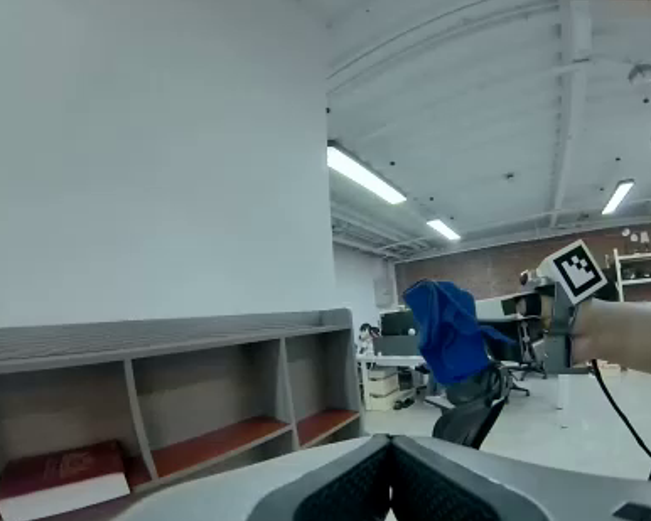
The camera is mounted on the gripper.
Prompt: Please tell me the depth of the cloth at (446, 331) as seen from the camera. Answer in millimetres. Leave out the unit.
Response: 269

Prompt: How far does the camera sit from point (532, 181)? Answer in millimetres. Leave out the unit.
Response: 2810

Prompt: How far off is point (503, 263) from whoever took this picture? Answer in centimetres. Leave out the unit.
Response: 400.5

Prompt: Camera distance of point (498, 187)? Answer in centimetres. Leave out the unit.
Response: 310.7

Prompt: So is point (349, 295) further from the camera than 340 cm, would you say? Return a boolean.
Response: true

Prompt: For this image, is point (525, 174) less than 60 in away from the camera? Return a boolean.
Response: false

